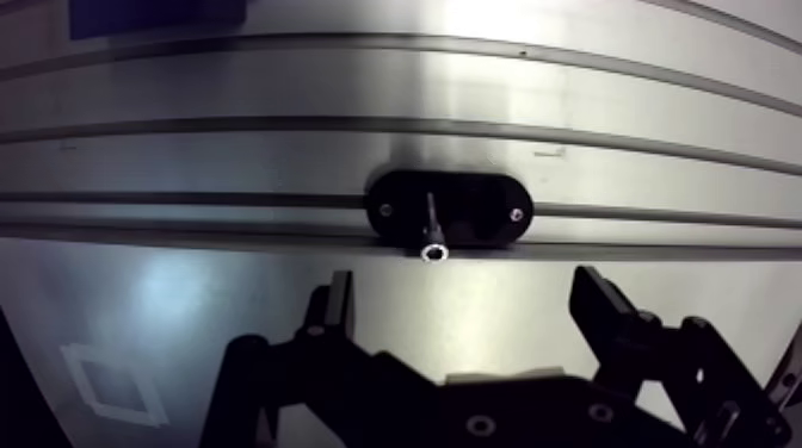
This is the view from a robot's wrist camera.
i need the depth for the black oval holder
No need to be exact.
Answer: about 27cm
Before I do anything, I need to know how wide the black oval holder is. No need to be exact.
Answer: about 5cm
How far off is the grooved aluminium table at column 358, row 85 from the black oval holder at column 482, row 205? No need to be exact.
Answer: about 10cm
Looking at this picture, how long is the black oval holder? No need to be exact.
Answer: about 11cm
